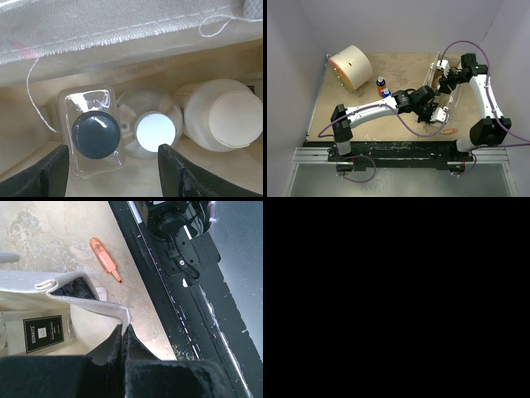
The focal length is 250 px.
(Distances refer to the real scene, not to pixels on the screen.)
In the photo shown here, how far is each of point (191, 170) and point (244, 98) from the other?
0.428ft

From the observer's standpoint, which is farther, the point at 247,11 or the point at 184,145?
the point at 184,145

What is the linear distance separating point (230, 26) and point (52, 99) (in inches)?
10.38

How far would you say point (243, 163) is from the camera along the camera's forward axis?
259mm

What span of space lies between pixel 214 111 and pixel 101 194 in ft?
0.424

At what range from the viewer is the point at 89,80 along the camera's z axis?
339mm

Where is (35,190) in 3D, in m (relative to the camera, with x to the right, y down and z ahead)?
(-0.033, 0.032, 0.082)

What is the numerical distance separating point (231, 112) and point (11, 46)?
0.172 meters

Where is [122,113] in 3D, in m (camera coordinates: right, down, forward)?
(-0.010, 0.015, 0.251)

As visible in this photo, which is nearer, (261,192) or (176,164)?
(176,164)

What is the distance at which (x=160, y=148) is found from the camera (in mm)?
148

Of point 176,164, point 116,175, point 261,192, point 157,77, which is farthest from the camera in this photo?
point 157,77

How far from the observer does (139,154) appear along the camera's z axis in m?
0.232

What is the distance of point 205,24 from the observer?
10.6 centimetres

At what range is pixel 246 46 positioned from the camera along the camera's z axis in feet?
1.105

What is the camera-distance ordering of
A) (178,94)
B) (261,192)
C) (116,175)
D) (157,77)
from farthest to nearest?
(157,77) → (178,94) → (116,175) → (261,192)

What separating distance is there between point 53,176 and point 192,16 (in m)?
0.087

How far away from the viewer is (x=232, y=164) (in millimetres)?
260

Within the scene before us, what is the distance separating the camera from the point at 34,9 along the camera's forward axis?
0.084 meters

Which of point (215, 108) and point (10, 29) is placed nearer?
point (10, 29)

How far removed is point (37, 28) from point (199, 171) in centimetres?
8.3

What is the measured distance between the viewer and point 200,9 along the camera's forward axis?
9.7cm

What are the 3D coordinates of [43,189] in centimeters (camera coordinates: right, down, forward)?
(-3.4, 3.5, 9.0)
